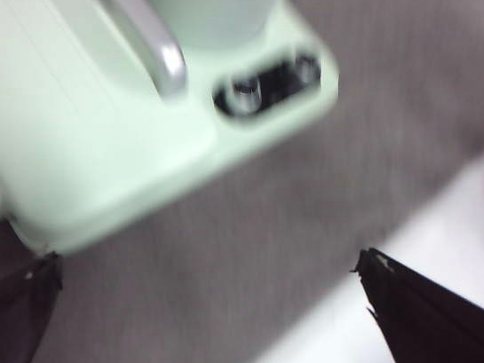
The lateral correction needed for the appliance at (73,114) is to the left.
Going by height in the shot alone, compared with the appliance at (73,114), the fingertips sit lower.
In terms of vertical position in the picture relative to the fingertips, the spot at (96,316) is further down.
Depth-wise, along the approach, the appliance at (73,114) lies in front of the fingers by 189 mm.
